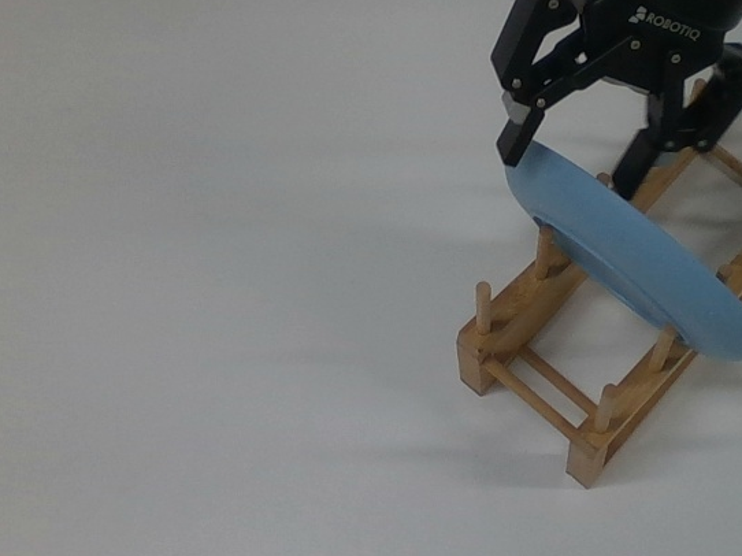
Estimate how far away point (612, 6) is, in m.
0.603
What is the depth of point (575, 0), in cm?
60.3
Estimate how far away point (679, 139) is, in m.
0.669
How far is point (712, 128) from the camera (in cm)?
66.4
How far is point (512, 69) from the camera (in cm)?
60.9
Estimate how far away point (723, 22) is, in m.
0.596
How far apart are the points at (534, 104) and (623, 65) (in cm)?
5.0
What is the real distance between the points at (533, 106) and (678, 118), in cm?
8.1
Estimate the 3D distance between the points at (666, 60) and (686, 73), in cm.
1.3
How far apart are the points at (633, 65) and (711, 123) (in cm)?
6.4
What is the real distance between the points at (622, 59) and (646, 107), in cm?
6.1
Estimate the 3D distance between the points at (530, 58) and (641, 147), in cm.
9.9
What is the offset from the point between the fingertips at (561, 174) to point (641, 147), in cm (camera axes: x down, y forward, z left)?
-1.5, 0.1, -4.4
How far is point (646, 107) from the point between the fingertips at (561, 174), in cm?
5.9
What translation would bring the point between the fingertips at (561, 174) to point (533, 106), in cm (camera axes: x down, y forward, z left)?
-3.5, -4.8, 1.6
